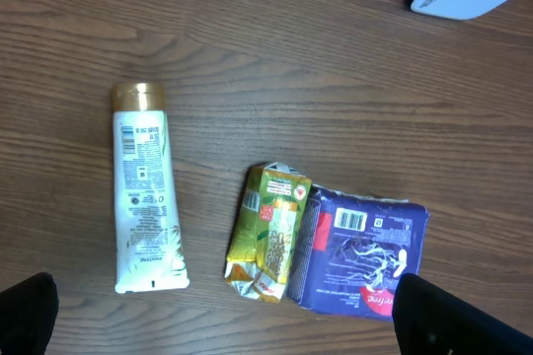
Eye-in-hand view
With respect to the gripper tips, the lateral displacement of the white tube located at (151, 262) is 68 millimeters left.
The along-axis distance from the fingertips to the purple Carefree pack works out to 190 millimeters.
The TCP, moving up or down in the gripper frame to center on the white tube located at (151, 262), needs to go 147 millimeters down.
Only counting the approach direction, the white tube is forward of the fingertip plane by 183 millimeters.
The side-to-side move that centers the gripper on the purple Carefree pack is 141 millimeters right.
